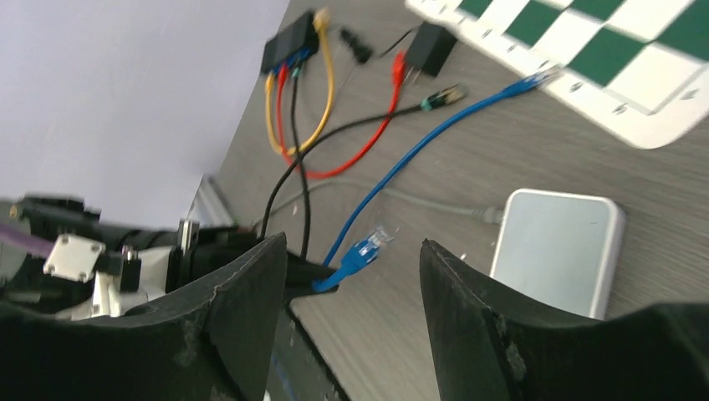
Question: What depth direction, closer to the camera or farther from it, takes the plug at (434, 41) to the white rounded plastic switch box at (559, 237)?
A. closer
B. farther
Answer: A

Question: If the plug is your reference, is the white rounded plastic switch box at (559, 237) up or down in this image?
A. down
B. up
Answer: A

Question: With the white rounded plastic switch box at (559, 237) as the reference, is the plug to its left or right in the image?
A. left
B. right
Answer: A

